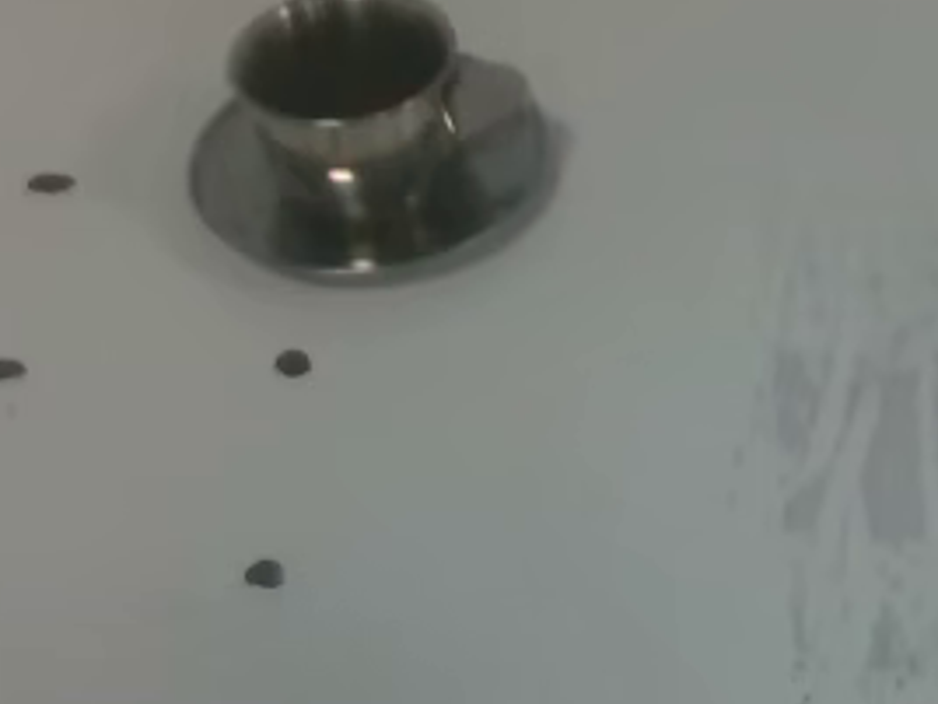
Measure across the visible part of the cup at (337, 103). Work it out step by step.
Actual span ≈ 5.1 cm
Opposite edges: (243, 103), (449, 103)
Span in pixels = 449 - 243 = 206 px
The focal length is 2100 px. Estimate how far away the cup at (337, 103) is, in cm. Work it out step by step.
Depth = focal length * actual span / span in pixels = 2100 * 5.1 / 206 = 52.0 cm
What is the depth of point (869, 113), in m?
0.578
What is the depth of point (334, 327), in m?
0.531
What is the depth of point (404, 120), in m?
0.529
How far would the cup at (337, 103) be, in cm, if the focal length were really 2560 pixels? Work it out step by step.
Depth = focal length * actual span / span in pixels = 2560 * 5.1 / 206 = 63.4 cm
